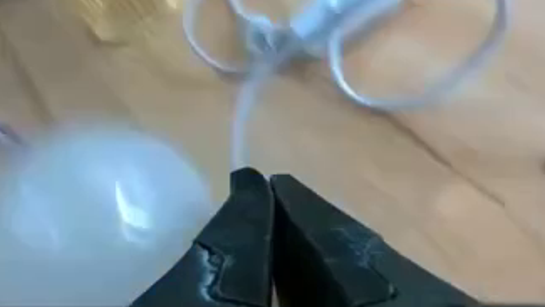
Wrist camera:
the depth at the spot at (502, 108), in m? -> Roughly 0.255 metres from the viewpoint.
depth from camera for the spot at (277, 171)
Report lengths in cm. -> About 27.8 centimetres from the camera.
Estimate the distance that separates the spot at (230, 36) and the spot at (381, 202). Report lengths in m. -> About 0.156 metres.
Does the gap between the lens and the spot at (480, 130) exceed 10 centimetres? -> yes
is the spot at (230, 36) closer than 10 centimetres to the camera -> no
